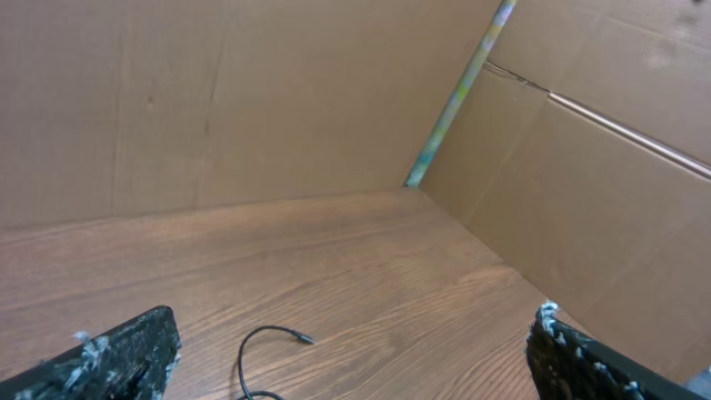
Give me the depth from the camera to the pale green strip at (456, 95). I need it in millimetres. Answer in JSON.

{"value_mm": 1083}

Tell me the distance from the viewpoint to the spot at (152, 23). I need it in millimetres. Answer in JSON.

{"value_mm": 517}

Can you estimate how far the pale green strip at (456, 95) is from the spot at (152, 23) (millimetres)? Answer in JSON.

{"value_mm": 822}

